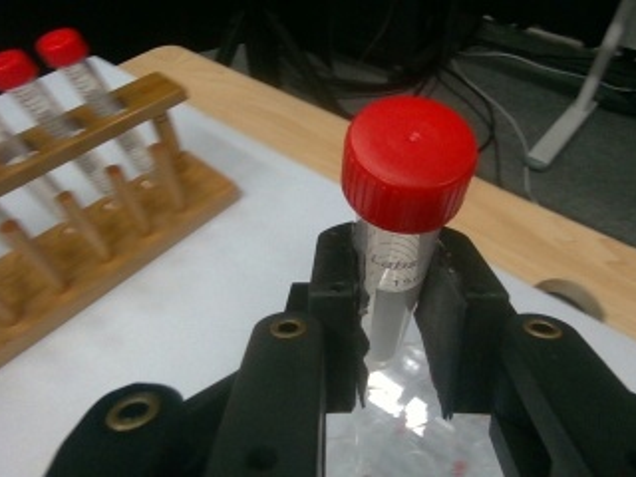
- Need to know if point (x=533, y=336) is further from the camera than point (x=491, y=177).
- no
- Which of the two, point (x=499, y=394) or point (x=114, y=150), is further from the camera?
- point (x=114, y=150)
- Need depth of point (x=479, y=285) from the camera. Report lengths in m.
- 0.073 meters
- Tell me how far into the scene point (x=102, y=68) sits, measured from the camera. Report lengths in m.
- 0.493 meters
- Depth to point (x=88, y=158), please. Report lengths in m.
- 0.290 meters
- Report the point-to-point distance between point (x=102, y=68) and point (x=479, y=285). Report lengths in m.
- 0.534 meters
